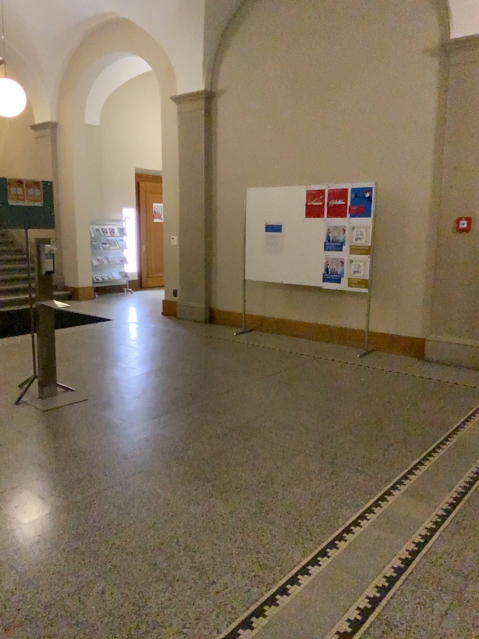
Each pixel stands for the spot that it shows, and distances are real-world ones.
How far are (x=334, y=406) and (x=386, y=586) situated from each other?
7.07 feet

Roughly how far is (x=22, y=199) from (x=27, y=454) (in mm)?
2124

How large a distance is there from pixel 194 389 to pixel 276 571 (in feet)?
8.23

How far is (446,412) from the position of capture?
4168 millimetres

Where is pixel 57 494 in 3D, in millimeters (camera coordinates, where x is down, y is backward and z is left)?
(984, -2869, 981)

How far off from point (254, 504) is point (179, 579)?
2.27ft

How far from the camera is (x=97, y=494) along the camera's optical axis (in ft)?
9.44

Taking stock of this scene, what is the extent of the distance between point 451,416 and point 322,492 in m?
1.64

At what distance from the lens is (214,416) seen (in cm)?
405

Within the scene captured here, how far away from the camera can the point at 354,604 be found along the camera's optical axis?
6.78ft

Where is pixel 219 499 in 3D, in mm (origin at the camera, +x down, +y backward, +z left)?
(1006, -2852, 102)

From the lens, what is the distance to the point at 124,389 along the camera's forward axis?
15.2 feet

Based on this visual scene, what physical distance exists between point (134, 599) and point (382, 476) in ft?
5.37

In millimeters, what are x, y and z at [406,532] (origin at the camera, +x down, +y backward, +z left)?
(1060, -2562, -814)

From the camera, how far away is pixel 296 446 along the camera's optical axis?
11.6 ft

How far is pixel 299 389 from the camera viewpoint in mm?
4727

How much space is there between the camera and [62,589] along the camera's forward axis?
2.14 meters

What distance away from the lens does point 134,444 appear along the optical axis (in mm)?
3531
